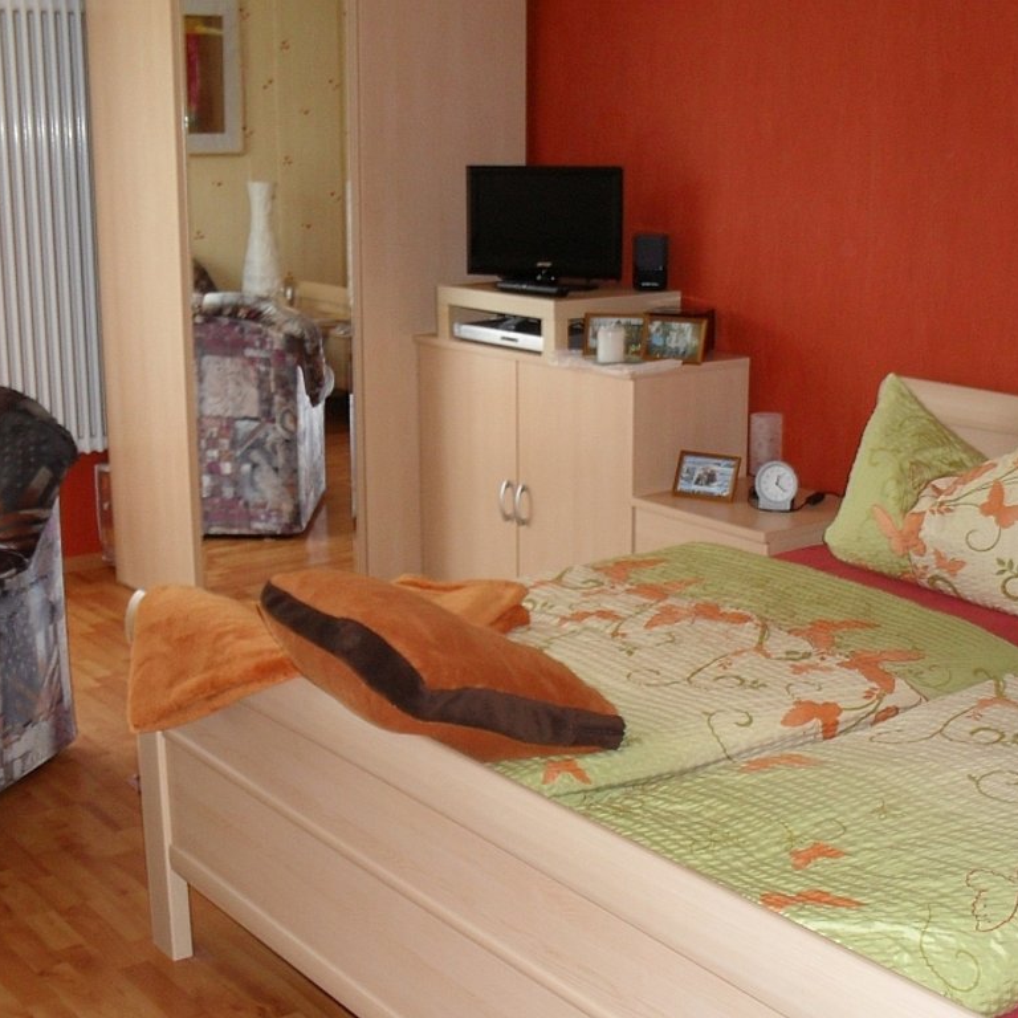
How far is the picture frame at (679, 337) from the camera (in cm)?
441.3
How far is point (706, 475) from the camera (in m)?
4.274
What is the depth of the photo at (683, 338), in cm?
441.3
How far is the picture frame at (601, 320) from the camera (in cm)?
449.3
